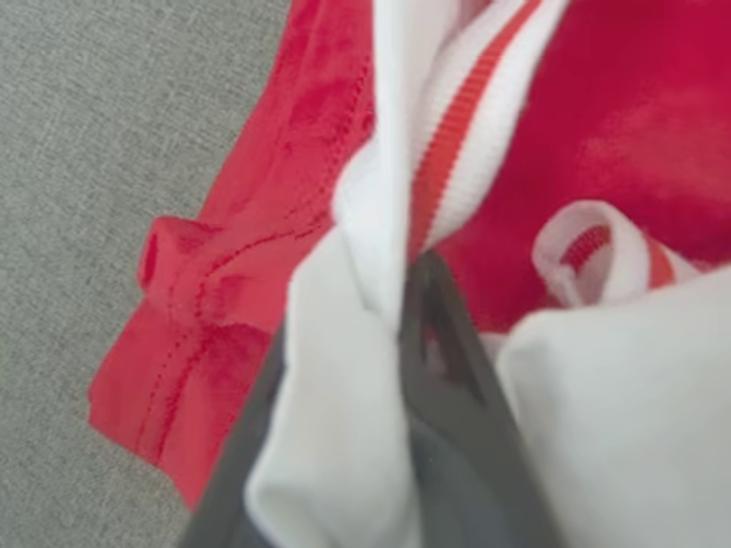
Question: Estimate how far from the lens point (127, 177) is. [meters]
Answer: Approx. 0.204 metres

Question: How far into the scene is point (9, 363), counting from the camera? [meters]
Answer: Approx. 0.218 metres

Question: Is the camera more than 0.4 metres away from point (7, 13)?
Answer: No

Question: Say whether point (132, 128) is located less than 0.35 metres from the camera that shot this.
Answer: Yes

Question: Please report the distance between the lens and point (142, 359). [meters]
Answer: Approx. 0.181 metres

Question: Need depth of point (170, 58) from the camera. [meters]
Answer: Approx. 0.203 metres

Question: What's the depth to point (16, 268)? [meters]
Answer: Approx. 0.219 metres

